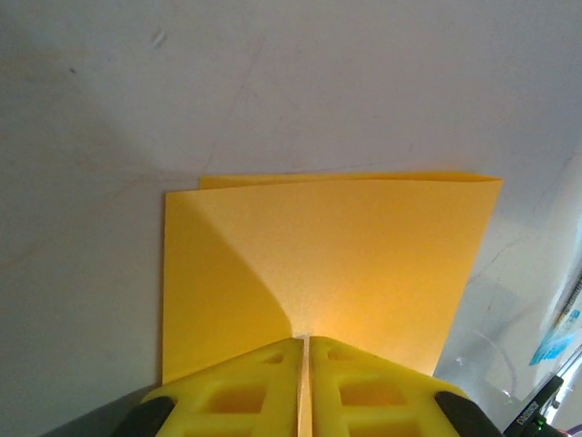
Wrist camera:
how far away is point x=432, y=254 from the camera in this shot
0.117 m
Point x=570, y=101 and point x=475, y=78: which is further from the camera?
point x=570, y=101
Need depth of point x=76, y=414 from the camera.
0.062 m
How far apart are point x=76, y=414 and point x=475, y=78 in real space, point to point?
0.114 m
Quick one: depth of point x=528, y=317?
0.238 m
Estimate the real-world distance between point x=432, y=254 and point x=570, y=101.
0.091 m
what is distance of point x=165, y=255 to the camera
0.061 m
